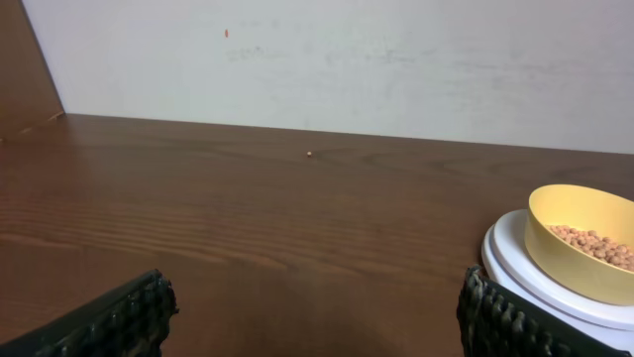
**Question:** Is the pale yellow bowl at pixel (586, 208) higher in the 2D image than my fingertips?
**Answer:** yes

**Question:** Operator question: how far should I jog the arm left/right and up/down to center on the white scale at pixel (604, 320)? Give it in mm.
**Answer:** 219 mm right; 133 mm down

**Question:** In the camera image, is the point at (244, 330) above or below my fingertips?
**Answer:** below

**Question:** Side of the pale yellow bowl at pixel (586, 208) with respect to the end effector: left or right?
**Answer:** right

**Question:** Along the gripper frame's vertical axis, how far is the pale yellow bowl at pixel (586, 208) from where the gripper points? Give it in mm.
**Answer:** 91 mm down

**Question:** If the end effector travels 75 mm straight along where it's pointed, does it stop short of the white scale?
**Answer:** yes

